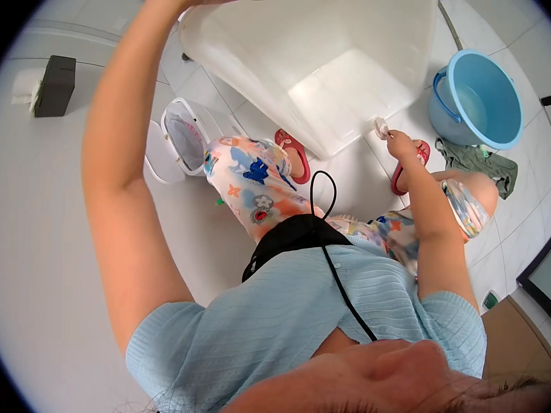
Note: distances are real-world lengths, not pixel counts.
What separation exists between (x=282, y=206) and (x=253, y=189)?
0.261ft

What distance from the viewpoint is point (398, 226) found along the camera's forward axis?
436 millimetres

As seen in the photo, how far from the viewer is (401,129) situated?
688mm

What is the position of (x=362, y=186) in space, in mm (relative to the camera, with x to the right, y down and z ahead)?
(339, -80, 787)

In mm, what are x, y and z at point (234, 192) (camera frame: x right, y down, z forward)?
(-85, -30, 440)

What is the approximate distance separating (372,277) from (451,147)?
0.713 m

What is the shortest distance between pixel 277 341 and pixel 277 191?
32.7cm

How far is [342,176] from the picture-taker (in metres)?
0.804

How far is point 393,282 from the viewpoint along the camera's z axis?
239 millimetres

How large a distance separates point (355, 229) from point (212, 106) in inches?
31.07

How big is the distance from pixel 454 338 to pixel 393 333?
0.076 metres

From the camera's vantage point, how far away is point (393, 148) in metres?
0.453

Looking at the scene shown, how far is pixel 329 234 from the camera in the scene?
40.8cm

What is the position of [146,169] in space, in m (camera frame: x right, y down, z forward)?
(-0.382, -0.110, 0.538)

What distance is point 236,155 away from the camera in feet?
1.387

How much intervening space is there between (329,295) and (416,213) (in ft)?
0.766

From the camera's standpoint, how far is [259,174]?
44.8 cm

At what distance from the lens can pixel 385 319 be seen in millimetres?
206
